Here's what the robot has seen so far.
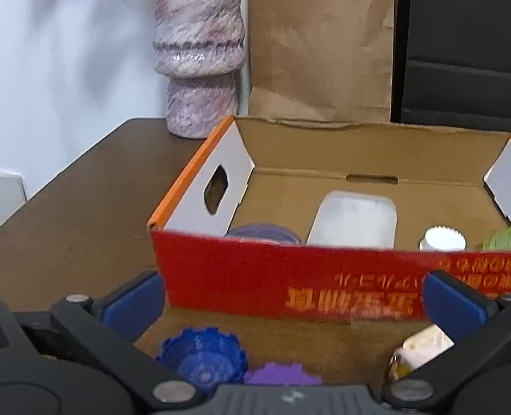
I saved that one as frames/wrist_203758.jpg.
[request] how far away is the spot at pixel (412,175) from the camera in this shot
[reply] 444mm.
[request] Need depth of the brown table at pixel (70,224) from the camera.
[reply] 391mm.
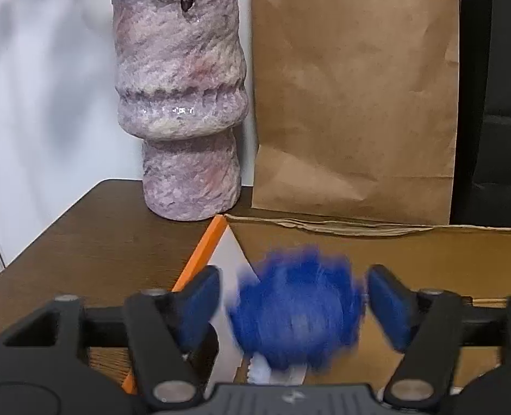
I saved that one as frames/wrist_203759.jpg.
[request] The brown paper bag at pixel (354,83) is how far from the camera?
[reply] 359mm.
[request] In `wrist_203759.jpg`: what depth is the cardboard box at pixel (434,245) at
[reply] 266mm.
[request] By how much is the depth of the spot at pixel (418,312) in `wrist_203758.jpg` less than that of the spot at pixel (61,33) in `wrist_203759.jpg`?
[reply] 220mm.
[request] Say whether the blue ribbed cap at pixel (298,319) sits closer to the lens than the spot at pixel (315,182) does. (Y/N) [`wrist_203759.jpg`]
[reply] Y.
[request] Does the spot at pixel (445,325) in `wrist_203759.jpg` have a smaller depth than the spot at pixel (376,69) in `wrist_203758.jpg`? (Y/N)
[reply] Y.
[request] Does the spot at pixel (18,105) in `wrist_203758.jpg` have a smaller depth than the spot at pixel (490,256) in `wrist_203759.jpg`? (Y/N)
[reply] N.
